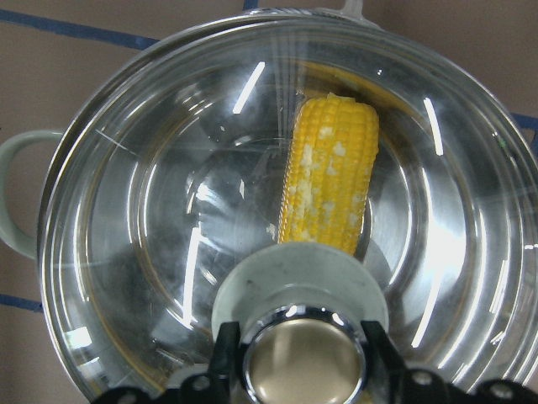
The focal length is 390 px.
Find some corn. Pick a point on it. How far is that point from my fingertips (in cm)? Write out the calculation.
Where the fingertips would meet: at (300, 345), depth ≈ 16.0 cm
Corn: at (333, 151), depth ≈ 21.7 cm
Ahead = object depth - fingertip depth = 21.7 - 16.0 = 5.7 cm
Right of the fingertips ≈ 2.2 cm
Down from the fingertips ≈ -8.6 cm
Distance = √(ahead² + right² + down²) = √(5.7² + 2.2² + (-8.6)²) = 10.5 cm
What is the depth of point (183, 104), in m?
0.22
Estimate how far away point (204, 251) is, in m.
0.29
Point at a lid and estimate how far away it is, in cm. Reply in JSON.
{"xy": [163, 194], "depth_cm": 26.8}
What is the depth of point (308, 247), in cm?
15.5
